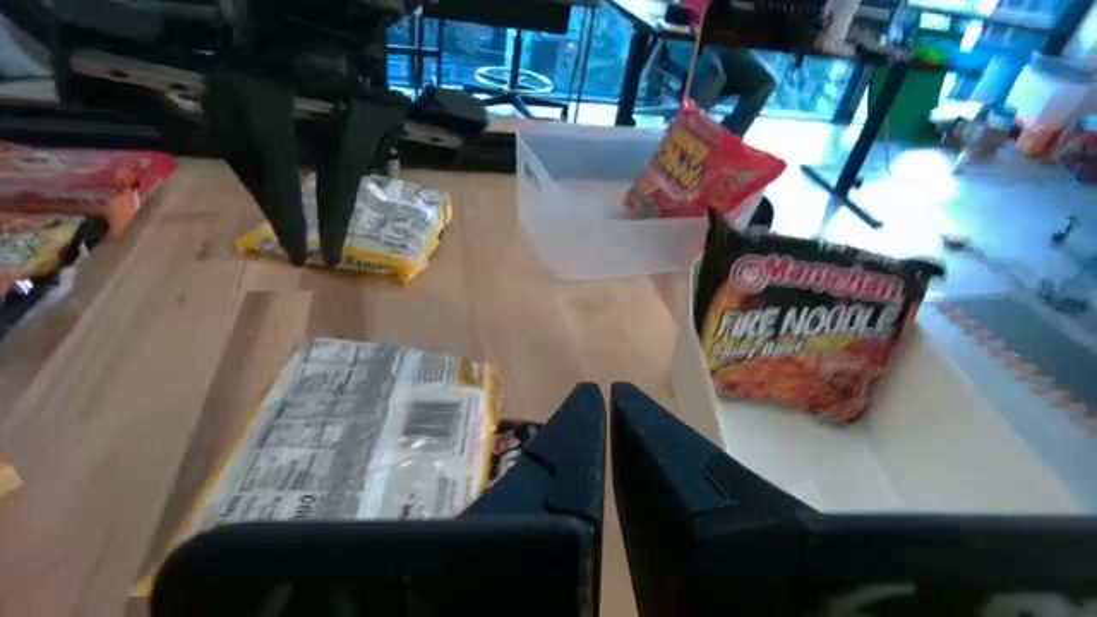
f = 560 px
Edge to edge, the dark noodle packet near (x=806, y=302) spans 12.3 centimeters.
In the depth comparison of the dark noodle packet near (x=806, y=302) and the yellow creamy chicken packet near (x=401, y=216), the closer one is the dark noodle packet.
